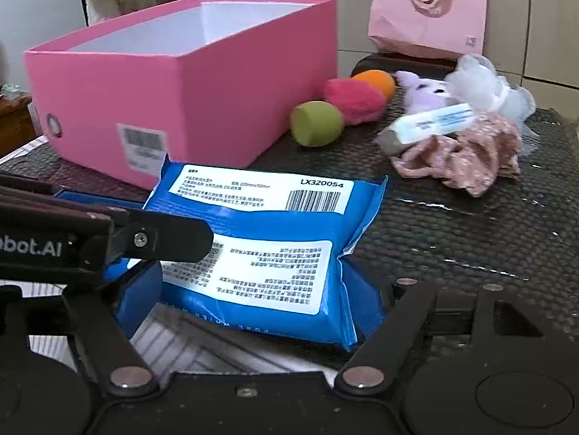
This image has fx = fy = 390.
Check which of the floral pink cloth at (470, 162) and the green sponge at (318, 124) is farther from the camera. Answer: The green sponge.
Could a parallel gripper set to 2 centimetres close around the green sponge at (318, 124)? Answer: No.
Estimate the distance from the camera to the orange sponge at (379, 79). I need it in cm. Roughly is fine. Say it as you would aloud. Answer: Thirty-nine centimetres.
